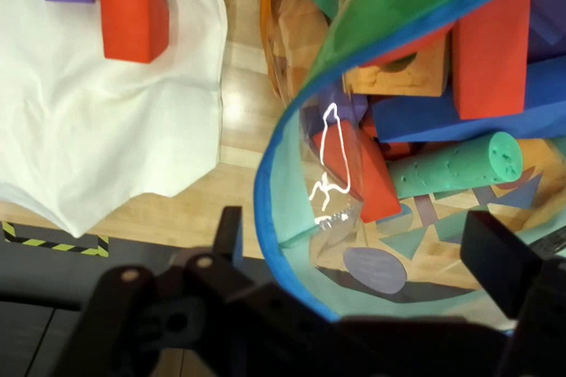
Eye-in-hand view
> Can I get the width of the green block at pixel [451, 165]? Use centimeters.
3.7 centimeters
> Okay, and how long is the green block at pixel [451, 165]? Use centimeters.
10.7 centimeters
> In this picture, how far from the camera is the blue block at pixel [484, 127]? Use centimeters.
30.4 centimeters
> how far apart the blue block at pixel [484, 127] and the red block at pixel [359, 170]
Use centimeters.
10.0 centimeters
